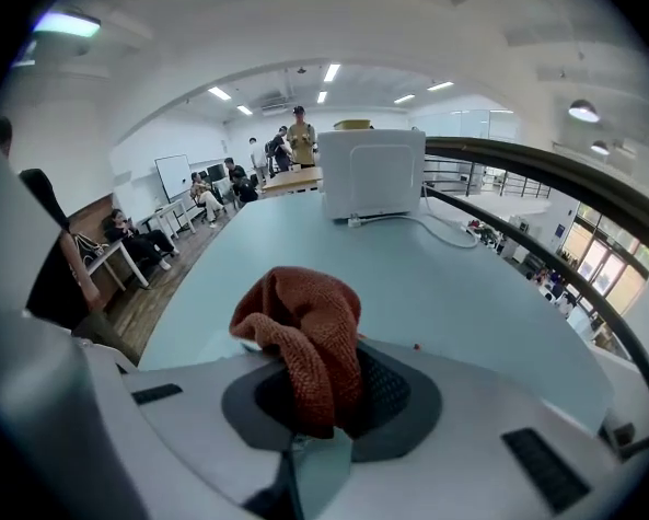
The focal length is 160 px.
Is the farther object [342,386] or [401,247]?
[401,247]

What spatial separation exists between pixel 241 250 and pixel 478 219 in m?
0.749

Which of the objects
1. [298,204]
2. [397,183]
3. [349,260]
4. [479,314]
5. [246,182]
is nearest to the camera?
[479,314]

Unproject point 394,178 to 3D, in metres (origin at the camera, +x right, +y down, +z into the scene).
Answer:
(0.192, -0.226, 0.411)

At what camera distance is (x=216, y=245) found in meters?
0.505

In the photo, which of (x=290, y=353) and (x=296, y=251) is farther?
(x=296, y=251)

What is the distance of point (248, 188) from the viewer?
11.255ft

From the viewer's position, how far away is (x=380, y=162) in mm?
385

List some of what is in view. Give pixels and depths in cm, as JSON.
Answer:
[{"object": "rust-red cloth", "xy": [305, 341], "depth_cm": 8.3}, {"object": "white box", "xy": [371, 172], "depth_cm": 40.1}]

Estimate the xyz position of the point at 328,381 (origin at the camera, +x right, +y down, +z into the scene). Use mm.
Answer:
(1, 63, 75)

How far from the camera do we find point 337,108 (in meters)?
4.372

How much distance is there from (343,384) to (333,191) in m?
0.434

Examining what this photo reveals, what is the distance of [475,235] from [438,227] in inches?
4.28

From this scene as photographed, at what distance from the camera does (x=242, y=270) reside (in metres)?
0.373

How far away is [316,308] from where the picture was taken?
0.096 meters

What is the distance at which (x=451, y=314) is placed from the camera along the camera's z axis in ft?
0.681

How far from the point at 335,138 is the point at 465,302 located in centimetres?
44.1

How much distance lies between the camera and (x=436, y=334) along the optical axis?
0.191 metres
